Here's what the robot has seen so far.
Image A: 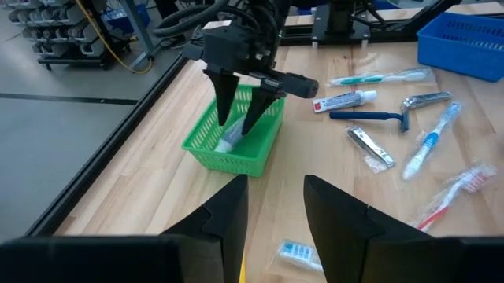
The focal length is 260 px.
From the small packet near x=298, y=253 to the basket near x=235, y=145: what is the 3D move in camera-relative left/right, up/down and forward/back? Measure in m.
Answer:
left by 0.074 meters / up by 0.111 meters / forward by 0.134 meters
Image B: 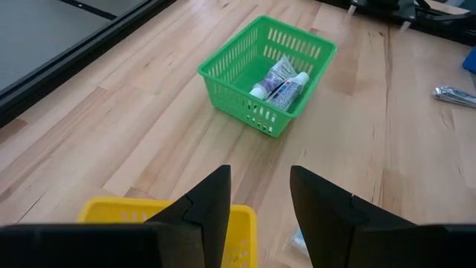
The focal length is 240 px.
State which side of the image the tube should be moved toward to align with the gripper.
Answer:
left
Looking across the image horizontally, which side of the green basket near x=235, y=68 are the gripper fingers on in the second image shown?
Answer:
right
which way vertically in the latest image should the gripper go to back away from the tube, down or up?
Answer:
down
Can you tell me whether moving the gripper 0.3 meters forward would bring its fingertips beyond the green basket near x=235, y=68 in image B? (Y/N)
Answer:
Y
